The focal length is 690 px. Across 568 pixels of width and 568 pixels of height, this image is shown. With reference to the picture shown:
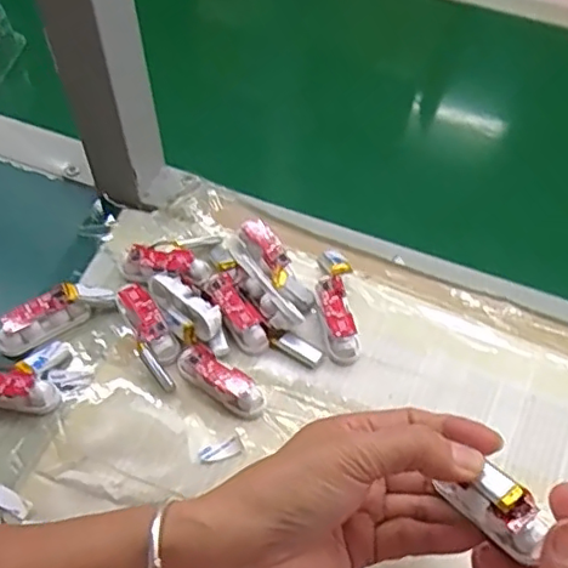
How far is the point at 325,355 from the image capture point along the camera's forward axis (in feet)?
1.443

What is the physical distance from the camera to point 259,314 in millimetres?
443

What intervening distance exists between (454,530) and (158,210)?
315 mm

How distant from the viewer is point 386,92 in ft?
2.934

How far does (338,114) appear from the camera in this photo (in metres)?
0.915

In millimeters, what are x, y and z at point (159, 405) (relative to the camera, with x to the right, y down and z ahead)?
(-76, 75, 417)

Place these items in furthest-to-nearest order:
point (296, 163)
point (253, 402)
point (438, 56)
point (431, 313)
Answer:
point (296, 163)
point (438, 56)
point (431, 313)
point (253, 402)

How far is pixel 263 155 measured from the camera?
36.92 inches

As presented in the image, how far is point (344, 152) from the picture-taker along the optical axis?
0.938 meters

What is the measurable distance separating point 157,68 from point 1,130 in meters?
0.313

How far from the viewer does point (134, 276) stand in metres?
0.470

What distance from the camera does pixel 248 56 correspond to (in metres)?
0.851

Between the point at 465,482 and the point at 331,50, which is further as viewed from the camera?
the point at 331,50

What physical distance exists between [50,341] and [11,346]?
2.6cm

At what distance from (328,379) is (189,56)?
20.88 inches

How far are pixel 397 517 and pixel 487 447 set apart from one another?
0.053m

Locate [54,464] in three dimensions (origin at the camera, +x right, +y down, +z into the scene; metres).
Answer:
(-0.135, 0.106, 0.395)

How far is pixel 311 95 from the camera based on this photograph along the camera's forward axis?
89.6cm

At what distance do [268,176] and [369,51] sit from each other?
0.670ft

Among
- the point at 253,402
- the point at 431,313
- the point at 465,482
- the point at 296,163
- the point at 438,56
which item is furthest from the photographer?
the point at 296,163

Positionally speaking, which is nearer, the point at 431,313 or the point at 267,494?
the point at 267,494

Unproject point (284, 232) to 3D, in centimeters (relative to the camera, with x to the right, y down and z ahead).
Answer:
(0.0, -3.6, 50.0)
